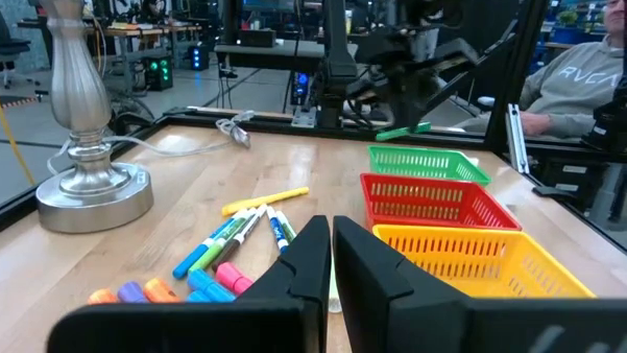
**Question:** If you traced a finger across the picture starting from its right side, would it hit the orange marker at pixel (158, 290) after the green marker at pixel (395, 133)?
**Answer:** yes

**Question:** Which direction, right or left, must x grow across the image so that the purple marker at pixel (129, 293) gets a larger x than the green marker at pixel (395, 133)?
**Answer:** left

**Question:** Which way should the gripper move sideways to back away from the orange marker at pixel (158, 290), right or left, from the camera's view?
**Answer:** right

